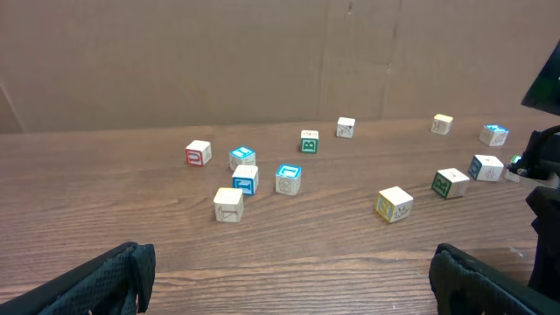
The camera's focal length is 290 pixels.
Query: The whitish printed cube at pixel (394, 204): how far in front of the fingers, along the direction the hand points? Answer in metres. Round it.
Result: 0.21 m
Query: What distance along the pointing axis separates the jaws from the tree-printed cube at pixel (450, 184)? Answer in metres. Round it.
Result: 0.26 m
Query: Is the whitish printed cube at pixel (394, 204) positioned to the left or right of the gripper in this frame?
Result: right
Query: Is the tree-printed cube at pixel (450, 184) on the gripper's right or left side?
Result: right
